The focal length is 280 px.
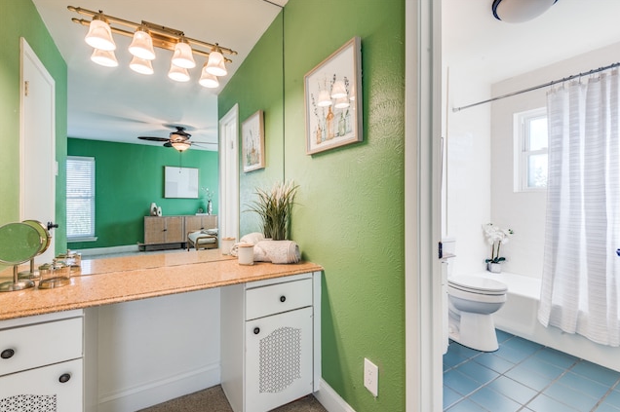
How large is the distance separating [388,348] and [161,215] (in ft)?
4.04

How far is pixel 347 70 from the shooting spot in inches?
50.1

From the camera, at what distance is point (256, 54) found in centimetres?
193

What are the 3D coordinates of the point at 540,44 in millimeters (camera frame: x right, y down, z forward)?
(1835, -1289, 2204)

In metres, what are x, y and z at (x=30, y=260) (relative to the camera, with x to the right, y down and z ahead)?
(-1.14, 0.22, 1.13)

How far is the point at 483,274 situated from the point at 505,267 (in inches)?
10.7

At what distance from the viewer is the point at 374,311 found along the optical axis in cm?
118

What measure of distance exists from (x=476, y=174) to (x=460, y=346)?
1.69m

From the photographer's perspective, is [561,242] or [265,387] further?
[561,242]

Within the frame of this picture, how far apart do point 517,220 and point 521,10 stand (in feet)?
6.54

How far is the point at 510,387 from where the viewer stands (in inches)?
64.5

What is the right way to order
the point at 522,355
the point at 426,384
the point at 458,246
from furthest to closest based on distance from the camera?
the point at 458,246 → the point at 522,355 → the point at 426,384

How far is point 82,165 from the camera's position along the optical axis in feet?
4.09

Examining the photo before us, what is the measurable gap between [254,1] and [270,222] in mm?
1364

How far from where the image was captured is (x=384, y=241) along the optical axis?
3.72ft

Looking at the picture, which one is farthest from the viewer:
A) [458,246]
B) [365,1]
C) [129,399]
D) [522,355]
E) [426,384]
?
[458,246]

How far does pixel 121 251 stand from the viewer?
1.38 meters

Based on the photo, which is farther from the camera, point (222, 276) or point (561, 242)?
point (561, 242)

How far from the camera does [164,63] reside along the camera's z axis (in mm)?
1546

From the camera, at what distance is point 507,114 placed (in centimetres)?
289

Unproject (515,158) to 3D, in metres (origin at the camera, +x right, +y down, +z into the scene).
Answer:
(2.10, -0.49, 2.84)

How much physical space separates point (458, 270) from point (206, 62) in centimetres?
278

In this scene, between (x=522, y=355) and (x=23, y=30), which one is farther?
(x=522, y=355)
